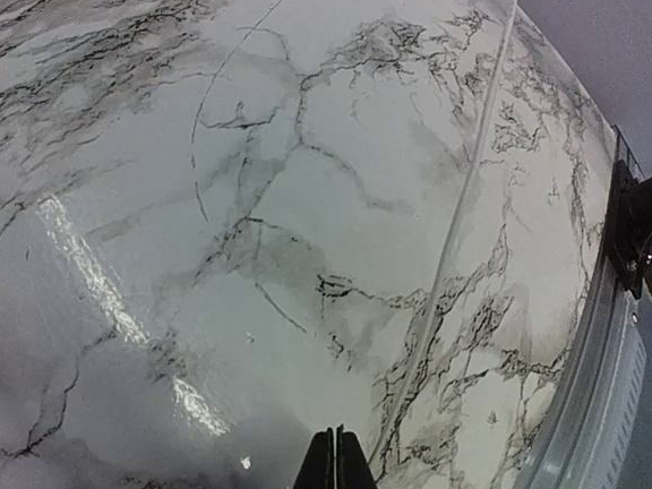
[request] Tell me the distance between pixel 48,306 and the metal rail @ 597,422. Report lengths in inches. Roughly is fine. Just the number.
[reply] 11
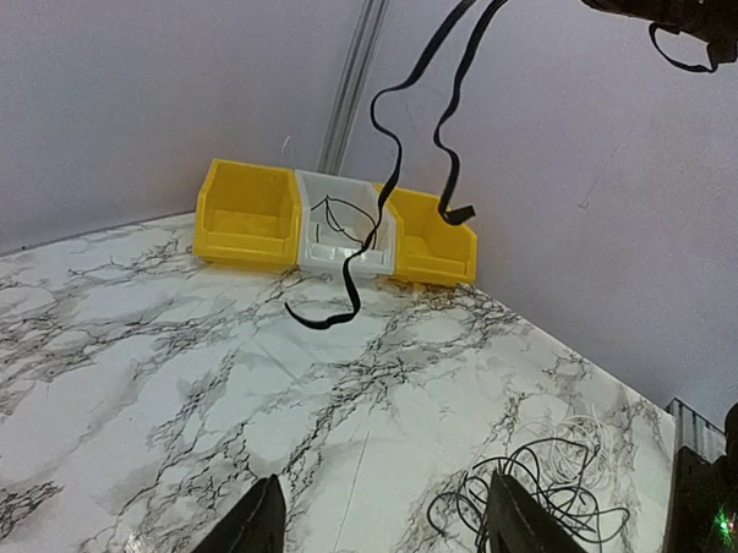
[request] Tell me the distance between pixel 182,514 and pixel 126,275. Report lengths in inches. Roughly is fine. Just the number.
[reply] 11
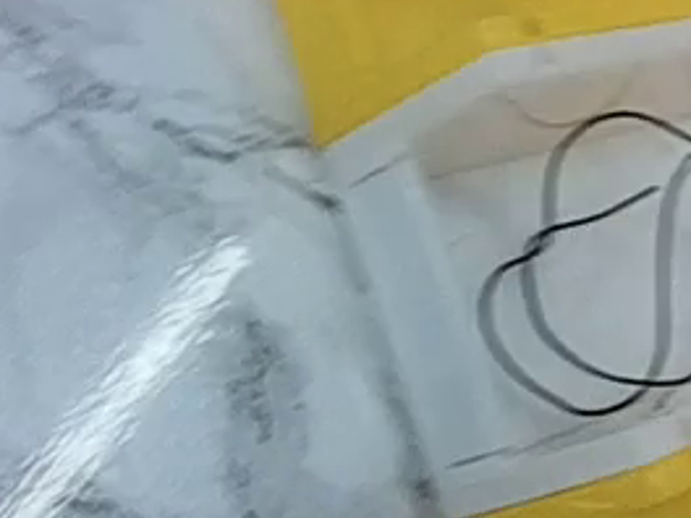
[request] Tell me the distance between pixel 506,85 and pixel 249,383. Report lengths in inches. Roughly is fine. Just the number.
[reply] 5
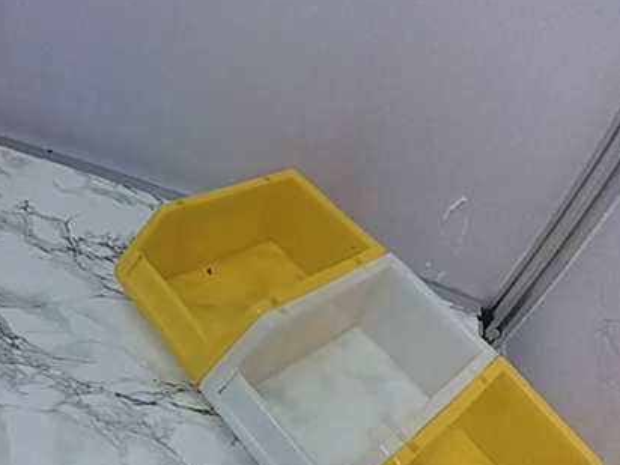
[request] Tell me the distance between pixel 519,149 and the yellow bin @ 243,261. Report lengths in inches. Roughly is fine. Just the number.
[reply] 11
